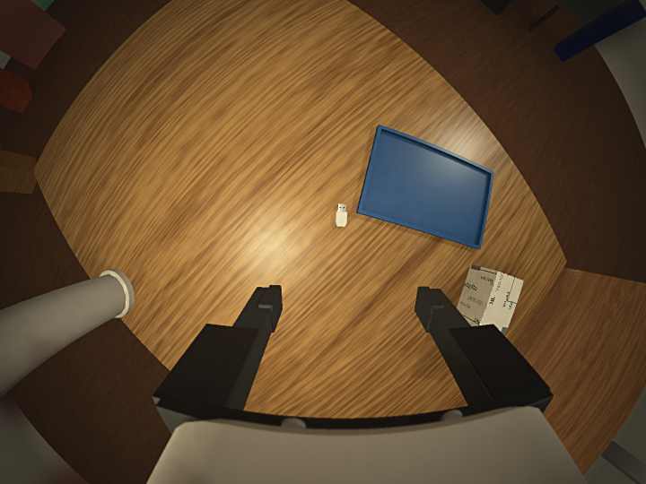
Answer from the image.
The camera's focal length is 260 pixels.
Prompt: How far is it from the fingertips to the plug @ (x=341, y=215)? Give it in millimeters.
Response: 267 millimeters

Prompt: In the image from the wrist camera, what shift lines the gripper up on the spot at (x=350, y=63)? Give it in millimeters.
Response: right: 22 millimeters, then up: 266 millimeters

Prompt: Which way is the tray @ (x=425, y=188), left or right of the gripper jaws?
Response: right

Prompt: Tell me the horizontal and vertical moves to align the end effector with the box @ (x=489, y=298). Give it in millimeters.
Response: right: 237 millimeters, then down: 110 millimeters

Prompt: My camera shows the tray @ (x=425, y=188); should I move up or down in this frame to point straight at it?
Response: up

Prompt: Is the fingertip distance to the spot at (x=248, y=238) shorter than 100 millimeters? Answer yes or no.
Response: no

Prompt: Estimate how far the spot at (x=248, y=263) sits to the left or right of the gripper tips. Give it in millimeters.
Response: left: 139 millimeters

